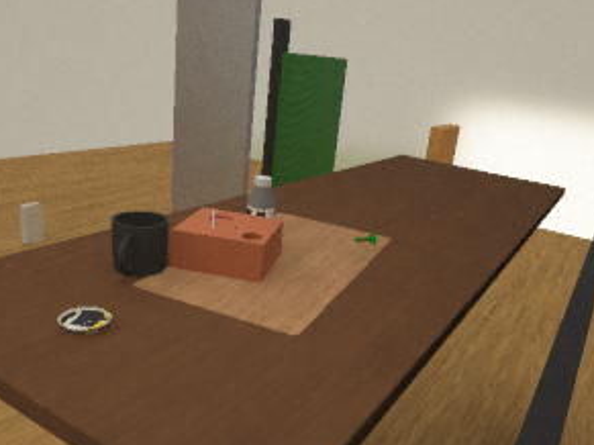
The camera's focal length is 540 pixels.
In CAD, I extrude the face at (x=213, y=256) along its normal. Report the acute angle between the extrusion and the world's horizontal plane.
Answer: 0°
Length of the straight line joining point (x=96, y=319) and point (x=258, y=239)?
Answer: 27.5 centimetres
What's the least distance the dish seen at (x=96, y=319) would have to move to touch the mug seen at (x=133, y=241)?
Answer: 8.2 centimetres
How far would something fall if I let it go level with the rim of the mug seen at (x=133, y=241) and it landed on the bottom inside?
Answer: 6.9 centimetres
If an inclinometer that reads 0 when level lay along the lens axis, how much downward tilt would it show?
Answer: 17°
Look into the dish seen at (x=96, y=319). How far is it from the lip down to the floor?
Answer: 0.8 centimetres
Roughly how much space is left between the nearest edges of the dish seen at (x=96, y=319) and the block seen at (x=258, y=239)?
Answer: 17.7 centimetres
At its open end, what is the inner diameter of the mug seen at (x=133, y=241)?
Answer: 7.2 centimetres
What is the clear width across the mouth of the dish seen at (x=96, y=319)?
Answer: 5.6 centimetres
